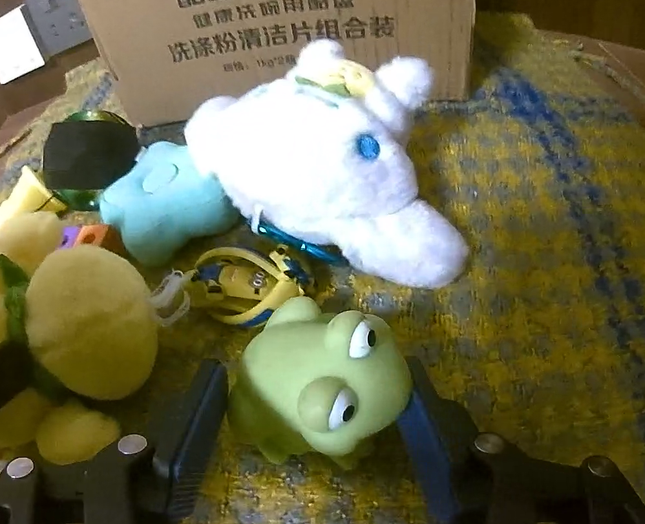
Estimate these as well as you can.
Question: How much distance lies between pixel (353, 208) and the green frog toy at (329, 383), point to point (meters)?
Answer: 0.062 m

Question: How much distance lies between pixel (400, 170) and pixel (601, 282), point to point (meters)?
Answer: 0.103 m

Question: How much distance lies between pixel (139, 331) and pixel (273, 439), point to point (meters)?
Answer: 0.058 m

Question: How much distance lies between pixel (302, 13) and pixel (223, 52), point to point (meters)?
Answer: 0.053 m

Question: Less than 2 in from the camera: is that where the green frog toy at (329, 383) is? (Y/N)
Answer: N

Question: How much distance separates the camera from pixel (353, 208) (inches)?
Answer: 5.2 in

